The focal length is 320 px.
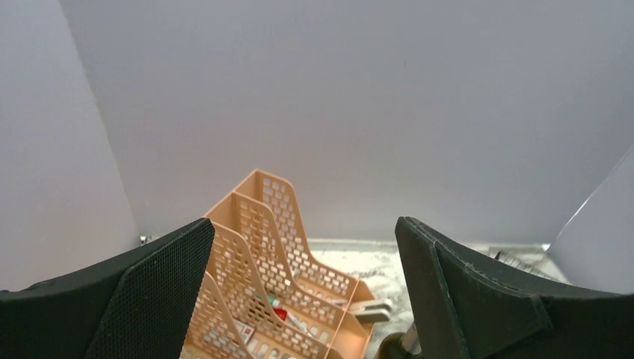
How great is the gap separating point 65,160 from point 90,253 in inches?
7.32

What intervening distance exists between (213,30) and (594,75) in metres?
0.747

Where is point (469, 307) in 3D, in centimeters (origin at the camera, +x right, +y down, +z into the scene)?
(3.8, 3.1, 8.2)

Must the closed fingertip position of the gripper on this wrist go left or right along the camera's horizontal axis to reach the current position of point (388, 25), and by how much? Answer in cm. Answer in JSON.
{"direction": "right", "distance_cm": 12.5}

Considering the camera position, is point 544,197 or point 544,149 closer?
point 544,149

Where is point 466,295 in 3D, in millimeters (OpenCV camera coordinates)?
(38, 29, 84)

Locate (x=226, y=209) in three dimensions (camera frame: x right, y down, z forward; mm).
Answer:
(-168, 46, 578)

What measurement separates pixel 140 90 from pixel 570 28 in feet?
2.631

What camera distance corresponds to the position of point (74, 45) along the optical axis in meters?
0.537

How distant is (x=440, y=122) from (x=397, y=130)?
0.309ft

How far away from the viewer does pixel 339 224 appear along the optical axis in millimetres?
860

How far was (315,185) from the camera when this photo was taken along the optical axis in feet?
2.530

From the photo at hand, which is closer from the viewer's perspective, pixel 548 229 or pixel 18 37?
pixel 18 37

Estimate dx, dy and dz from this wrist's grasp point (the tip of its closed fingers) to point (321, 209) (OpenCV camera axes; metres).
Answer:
(0.010, 0.048, 0.672)

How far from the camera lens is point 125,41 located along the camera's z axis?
54.4cm

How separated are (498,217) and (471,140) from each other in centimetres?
30.0

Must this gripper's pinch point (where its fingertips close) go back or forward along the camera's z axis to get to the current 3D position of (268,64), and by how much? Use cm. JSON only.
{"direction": "forward", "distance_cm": 43.8}

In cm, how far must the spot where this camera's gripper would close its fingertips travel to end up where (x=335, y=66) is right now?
50.7

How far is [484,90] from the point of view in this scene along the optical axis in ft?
2.134

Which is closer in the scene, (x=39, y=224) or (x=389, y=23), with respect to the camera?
(x=39, y=224)

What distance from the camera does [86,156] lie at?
0.578 meters

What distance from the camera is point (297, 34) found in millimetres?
557

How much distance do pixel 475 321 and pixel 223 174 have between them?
0.703m

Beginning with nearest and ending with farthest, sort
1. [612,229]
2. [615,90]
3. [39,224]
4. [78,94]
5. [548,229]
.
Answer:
[39,224], [78,94], [615,90], [612,229], [548,229]

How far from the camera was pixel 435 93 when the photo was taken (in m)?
0.646

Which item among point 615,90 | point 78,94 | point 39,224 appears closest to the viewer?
point 39,224

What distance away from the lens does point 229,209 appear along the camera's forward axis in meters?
0.587
